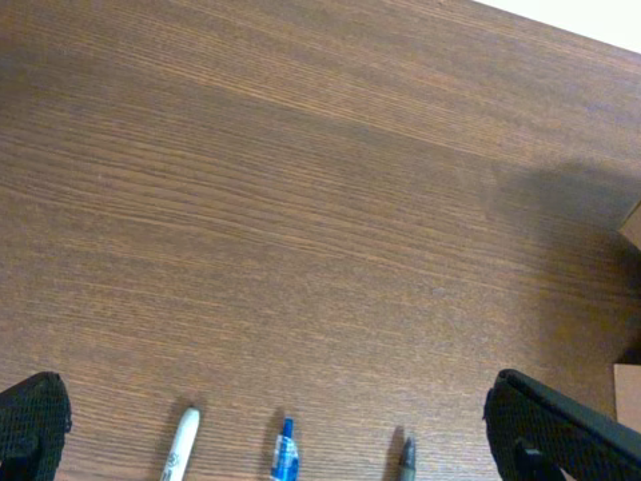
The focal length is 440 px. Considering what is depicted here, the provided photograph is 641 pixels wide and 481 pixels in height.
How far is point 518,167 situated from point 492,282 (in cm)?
10.2

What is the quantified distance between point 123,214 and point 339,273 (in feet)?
0.481

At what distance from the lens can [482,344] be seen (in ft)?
1.043

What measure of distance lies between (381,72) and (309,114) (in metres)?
0.074

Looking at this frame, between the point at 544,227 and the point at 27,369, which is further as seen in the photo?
the point at 544,227

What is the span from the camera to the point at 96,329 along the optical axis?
0.246 meters

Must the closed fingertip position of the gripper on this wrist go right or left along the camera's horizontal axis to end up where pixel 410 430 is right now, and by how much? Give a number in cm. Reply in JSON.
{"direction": "right", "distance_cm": 6.7}

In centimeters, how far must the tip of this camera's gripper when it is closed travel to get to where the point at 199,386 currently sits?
18.2

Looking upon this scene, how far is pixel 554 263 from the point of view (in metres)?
0.353

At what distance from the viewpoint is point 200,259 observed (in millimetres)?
273

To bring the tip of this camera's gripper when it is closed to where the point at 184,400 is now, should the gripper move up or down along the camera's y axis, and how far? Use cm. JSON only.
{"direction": "down", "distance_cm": 6.1}

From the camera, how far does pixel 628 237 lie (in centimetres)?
34.7

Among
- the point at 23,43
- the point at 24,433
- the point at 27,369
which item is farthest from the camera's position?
the point at 23,43

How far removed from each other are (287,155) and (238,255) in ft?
0.266

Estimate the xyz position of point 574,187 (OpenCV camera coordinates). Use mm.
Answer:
(210, -44, 377)

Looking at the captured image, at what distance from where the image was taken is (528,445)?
85mm

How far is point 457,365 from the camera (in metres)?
0.308

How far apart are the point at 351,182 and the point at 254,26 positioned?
141 mm

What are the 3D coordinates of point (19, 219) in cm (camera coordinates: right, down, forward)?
(-18.2, -1.3, 24.7)

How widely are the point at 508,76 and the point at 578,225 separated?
138 mm

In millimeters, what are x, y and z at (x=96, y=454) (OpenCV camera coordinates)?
(-126, 120, 232)

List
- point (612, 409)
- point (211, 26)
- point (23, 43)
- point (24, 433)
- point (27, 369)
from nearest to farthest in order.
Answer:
point (24, 433) < point (27, 369) < point (23, 43) < point (211, 26) < point (612, 409)

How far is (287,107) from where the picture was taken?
317 mm

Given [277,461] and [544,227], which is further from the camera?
[544,227]

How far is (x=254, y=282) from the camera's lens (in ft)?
0.918

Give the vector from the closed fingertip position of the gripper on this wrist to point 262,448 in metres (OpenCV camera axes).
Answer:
(-0.026, 0.091, 0.164)

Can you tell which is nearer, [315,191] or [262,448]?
[262,448]
